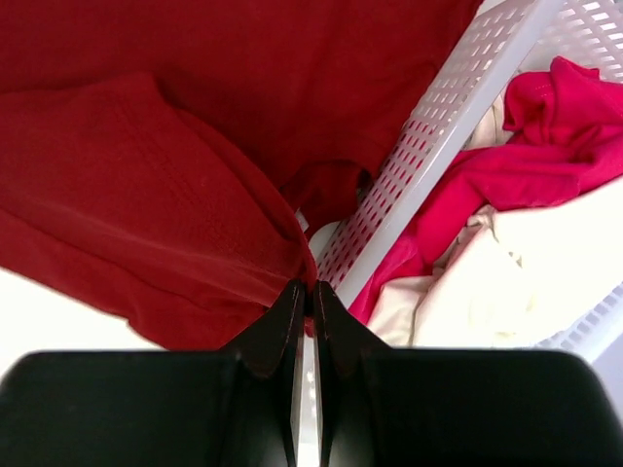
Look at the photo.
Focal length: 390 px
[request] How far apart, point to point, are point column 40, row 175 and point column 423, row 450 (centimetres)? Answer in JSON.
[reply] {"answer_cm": 24.9}
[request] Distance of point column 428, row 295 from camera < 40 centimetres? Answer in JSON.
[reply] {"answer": true}
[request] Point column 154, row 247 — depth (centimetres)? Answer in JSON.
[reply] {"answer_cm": 21.5}
